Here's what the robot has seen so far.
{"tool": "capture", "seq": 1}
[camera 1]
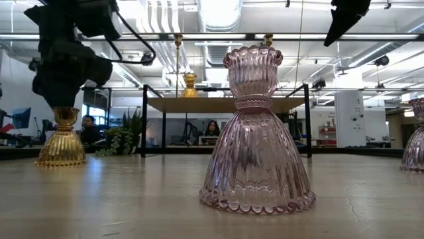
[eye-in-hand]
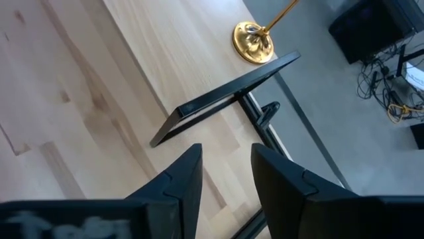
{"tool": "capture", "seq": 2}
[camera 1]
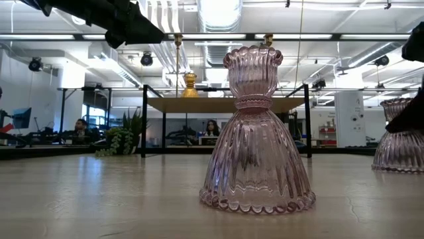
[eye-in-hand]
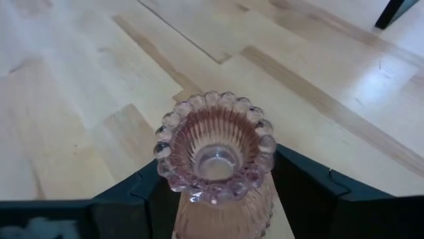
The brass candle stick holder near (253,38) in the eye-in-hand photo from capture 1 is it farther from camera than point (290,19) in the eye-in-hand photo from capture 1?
nope
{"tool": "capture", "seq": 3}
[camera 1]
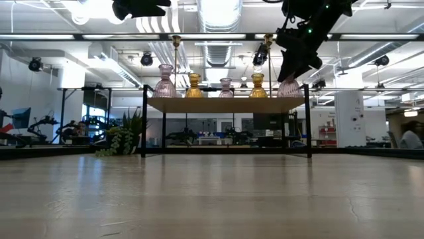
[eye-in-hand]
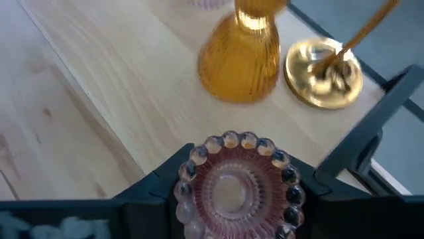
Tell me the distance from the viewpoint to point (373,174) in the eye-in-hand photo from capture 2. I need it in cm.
14.2
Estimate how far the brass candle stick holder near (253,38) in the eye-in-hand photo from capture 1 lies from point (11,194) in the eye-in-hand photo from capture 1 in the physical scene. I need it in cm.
36.9
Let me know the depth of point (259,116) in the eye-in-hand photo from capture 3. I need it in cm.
16.8
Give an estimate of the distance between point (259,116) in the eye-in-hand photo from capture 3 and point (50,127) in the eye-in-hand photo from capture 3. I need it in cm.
29.9
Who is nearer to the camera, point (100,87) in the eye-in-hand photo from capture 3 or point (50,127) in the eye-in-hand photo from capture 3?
point (100,87) in the eye-in-hand photo from capture 3
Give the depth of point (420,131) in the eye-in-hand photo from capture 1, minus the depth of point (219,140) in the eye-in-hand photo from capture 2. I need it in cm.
217.9
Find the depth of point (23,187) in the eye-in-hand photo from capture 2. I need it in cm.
15.6
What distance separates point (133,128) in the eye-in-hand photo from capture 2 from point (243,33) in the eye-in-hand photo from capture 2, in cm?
14.8
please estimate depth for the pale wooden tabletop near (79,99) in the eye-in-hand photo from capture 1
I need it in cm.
33.0
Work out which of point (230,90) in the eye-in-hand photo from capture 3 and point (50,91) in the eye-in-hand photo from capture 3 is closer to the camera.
point (230,90) in the eye-in-hand photo from capture 3
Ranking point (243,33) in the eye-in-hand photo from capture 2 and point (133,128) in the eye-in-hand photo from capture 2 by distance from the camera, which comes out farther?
point (243,33) in the eye-in-hand photo from capture 2
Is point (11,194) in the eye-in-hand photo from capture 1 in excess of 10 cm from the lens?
yep
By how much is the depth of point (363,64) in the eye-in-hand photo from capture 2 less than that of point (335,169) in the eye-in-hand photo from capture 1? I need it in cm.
149.6
